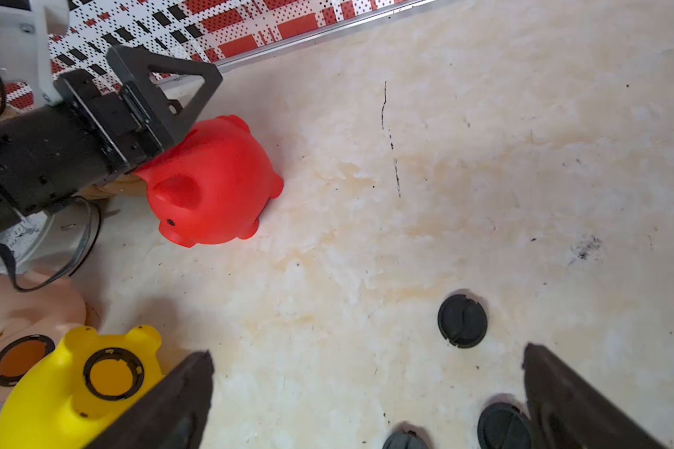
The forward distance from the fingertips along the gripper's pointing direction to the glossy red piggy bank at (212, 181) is 196 mm.
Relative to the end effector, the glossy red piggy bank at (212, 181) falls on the left.
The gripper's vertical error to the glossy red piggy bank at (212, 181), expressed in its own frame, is 30 mm down.
